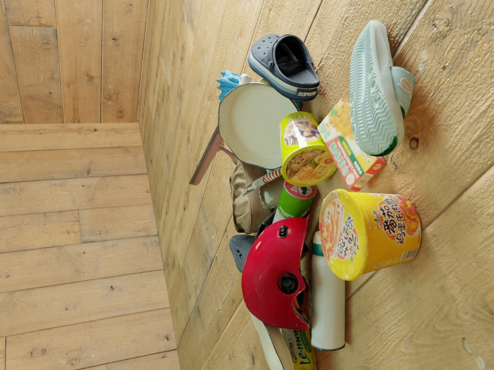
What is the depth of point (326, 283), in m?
0.88
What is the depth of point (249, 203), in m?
1.21
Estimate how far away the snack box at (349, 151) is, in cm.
82.9
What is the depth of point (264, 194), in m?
1.06
